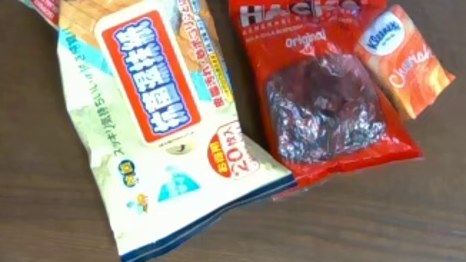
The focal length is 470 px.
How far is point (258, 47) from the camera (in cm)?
34.5
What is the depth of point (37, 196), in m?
0.343
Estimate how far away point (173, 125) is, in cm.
32.8
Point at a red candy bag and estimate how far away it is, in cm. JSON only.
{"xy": [303, 16], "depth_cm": 33.7}
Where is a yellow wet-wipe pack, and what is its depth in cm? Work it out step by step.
Position in the image: (180, 166)
Edges: (75, 123), (224, 61)
Size in the image = sqrt((224 - 75)^2 + (123 - 61)^2) = 161 px
True size: about 11.3 cm
Distance = focal length * true size / size in the image = 470 * 11.3 / 161 = 33.0 cm
